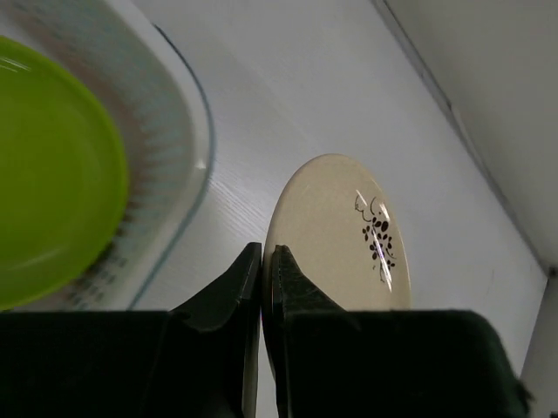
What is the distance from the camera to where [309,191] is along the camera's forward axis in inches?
6.39

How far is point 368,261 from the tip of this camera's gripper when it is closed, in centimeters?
6.5

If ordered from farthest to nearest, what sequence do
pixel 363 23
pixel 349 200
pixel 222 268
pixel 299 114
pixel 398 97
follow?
1. pixel 398 97
2. pixel 363 23
3. pixel 299 114
4. pixel 222 268
5. pixel 349 200

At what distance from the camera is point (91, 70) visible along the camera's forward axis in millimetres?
224

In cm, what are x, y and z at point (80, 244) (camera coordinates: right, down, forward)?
(-13.2, 2.0, 22.3)

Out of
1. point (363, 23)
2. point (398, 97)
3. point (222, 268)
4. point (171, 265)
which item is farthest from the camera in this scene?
point (398, 97)

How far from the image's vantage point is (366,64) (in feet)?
1.356

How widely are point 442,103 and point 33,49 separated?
49.9 centimetres

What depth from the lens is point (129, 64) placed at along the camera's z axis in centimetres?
20.0

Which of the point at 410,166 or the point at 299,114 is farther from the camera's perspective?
the point at 410,166

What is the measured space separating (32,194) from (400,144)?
0.409m

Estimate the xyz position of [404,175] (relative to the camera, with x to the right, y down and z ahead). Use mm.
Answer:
(170, -53, 468)

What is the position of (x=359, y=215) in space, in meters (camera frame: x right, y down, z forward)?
(0.042, 0.001, 0.183)

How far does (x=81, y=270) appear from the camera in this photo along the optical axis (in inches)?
8.54

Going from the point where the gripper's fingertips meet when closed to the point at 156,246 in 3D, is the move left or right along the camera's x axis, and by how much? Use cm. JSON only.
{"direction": "left", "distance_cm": 6.8}

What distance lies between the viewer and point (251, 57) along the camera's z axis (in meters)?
0.324

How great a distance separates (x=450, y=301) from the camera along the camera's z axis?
1.820 ft

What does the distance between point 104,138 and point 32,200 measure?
0.194ft

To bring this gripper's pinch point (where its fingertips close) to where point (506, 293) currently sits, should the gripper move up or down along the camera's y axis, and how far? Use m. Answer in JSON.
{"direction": "down", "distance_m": 0.145}

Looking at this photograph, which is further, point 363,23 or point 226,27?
point 363,23

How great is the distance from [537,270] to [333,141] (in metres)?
0.675

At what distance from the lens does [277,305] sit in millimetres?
81

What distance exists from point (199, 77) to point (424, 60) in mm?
342

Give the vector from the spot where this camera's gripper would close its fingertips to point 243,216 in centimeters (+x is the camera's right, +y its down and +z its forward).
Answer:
(-3.1, -1.4, 18.0)

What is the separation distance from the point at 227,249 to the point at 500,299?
605mm

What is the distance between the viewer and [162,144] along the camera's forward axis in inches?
8.70

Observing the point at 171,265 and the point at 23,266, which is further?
the point at 171,265
